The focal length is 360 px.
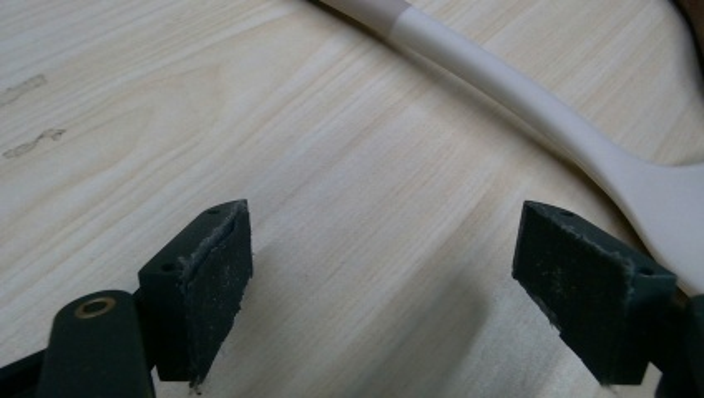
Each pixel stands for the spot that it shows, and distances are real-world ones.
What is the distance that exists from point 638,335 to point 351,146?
3.74 inches

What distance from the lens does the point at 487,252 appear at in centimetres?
11.8

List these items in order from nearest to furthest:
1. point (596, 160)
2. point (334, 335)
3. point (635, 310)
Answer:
1. point (635, 310)
2. point (334, 335)
3. point (596, 160)

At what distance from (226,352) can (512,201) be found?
4.09 inches

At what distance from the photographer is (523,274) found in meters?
0.091

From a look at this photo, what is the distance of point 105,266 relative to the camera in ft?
0.346

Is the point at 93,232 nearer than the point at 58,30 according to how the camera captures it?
Yes

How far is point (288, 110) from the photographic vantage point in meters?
0.135

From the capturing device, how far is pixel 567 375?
104 mm

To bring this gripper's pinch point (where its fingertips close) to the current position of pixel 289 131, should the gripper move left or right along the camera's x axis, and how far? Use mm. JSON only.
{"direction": "left", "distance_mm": 32}

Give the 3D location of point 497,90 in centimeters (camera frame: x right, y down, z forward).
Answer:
(5.4, -4.1, 13.4)

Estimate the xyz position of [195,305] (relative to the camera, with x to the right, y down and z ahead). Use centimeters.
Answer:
(-2.8, 1.9, 6.5)

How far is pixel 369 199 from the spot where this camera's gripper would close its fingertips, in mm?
12

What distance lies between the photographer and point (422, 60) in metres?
0.152

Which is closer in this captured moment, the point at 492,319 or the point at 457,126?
the point at 492,319

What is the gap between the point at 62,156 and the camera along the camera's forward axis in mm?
119

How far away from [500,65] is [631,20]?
9.9 centimetres

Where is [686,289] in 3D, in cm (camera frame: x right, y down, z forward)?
(9.7, 2.6, 10.4)

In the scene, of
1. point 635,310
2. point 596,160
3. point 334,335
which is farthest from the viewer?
point 596,160

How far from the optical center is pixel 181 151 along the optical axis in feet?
0.406

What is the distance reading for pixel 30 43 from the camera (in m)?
0.138

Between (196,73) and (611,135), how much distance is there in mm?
165

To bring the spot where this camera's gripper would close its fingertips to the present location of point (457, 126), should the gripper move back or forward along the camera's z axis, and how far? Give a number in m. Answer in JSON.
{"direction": "forward", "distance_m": 0.025}

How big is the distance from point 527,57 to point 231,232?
0.486ft

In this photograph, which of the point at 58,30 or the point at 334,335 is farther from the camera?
the point at 58,30

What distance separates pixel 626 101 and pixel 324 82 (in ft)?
0.418

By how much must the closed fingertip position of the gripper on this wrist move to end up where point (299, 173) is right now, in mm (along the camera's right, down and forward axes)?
(-28, -16, 11)
